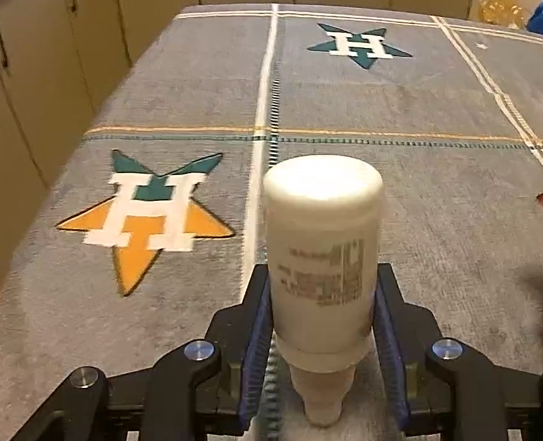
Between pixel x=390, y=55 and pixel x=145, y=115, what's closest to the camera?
pixel x=145, y=115

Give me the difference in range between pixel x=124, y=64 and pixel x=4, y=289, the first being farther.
1308 millimetres

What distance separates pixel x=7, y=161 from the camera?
842 millimetres

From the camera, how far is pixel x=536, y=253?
181 millimetres

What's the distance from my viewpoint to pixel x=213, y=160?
239 millimetres

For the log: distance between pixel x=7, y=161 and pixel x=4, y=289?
888 millimetres

